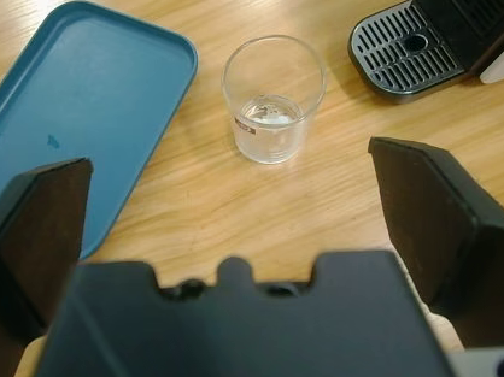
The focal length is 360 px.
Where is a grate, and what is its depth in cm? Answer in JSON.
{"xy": [402, 56], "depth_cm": 30.7}
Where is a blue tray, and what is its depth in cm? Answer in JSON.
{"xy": [95, 88], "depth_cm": 34.9}
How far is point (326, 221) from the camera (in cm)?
29.7
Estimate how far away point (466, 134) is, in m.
0.308
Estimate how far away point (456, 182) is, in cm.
8.0
